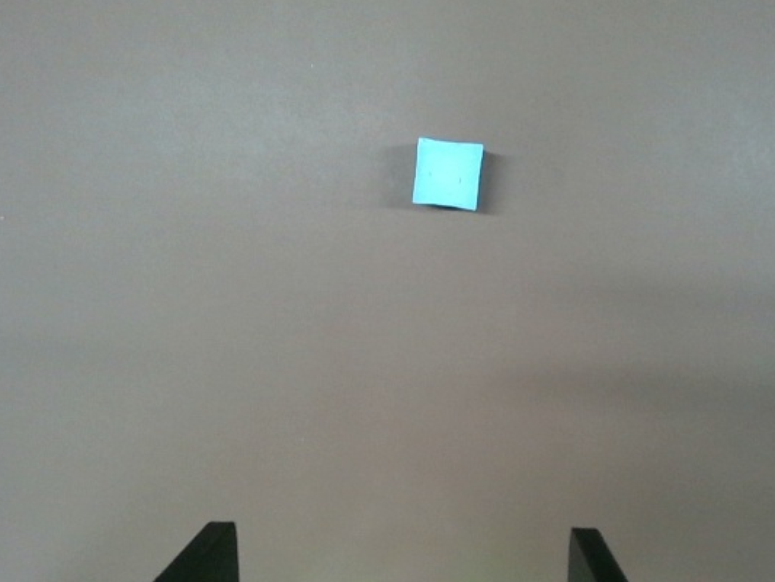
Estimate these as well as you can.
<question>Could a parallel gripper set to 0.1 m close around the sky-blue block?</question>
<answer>Yes.</answer>
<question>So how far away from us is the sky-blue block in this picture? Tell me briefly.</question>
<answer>0.524 m.</answer>
